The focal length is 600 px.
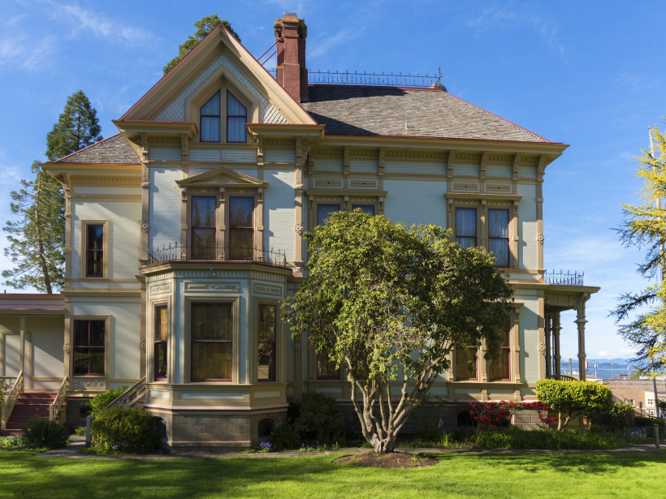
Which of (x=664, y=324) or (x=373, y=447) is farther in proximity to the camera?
(x=664, y=324)

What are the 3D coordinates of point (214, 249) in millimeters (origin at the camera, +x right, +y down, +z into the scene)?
(-3803, -1, 19470)

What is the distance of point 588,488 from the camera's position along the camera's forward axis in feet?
41.1

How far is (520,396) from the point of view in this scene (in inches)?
805

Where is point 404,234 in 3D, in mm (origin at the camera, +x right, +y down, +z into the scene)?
(1723, -370, 14425)

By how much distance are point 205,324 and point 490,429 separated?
9.44 metres

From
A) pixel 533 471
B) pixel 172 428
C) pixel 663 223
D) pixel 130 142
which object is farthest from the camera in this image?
pixel 663 223

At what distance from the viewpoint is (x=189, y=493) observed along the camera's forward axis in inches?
467

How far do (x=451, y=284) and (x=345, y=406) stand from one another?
7.17m

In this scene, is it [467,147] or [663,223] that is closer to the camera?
[467,147]

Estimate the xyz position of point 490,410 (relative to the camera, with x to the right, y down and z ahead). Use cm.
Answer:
(513, 528, 1963)

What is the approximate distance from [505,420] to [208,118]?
14089mm

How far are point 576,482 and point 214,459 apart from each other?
8592 millimetres

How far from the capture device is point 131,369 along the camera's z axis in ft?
70.4

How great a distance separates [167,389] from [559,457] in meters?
10.8

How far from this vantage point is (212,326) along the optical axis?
17294 millimetres

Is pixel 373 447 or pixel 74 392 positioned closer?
pixel 373 447

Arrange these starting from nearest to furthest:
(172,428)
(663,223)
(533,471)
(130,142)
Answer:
(533,471)
(172,428)
(130,142)
(663,223)

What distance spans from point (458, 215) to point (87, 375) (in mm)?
14268

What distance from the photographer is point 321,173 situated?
20975mm

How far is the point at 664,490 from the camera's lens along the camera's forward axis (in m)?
12.5

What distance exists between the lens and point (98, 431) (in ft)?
53.9

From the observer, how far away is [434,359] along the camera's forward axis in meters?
14.1
